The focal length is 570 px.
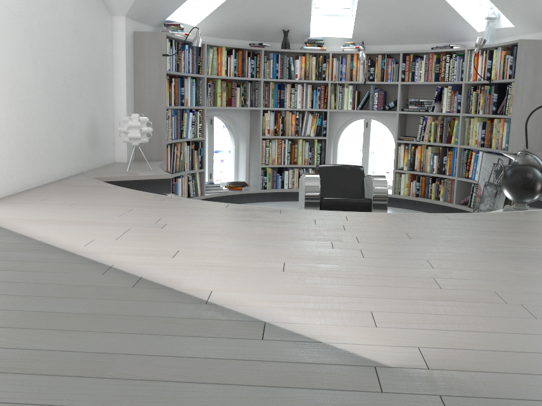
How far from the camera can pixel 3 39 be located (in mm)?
3617

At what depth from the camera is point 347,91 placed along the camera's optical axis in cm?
767

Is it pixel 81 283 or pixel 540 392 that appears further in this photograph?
pixel 81 283

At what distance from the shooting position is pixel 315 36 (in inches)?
304

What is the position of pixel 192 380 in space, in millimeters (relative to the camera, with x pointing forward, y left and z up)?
(1356, 187, -422)

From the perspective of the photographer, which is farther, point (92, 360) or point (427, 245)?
point (427, 245)

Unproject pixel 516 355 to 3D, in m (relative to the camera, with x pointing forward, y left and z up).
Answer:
(1.54, -0.66, -0.41)

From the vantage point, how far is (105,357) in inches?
57.4

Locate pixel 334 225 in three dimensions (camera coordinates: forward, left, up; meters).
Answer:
(3.11, -0.35, -0.12)

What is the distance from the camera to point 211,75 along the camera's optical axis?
6.93m

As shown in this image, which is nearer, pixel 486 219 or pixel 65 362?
pixel 65 362

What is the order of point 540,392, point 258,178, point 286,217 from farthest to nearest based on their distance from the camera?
point 258,178 > point 286,217 > point 540,392

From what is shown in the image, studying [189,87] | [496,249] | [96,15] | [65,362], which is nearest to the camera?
[65,362]

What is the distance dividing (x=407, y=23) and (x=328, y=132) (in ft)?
5.67

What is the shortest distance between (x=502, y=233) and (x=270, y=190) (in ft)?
16.1

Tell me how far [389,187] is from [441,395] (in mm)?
6940

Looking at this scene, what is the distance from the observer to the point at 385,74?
7461mm

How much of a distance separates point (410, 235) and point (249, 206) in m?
1.11

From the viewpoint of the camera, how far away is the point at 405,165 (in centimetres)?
746

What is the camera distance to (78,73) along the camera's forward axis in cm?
484

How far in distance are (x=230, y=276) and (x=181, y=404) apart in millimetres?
925

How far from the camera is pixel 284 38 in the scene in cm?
750

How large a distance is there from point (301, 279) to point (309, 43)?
5.98 meters
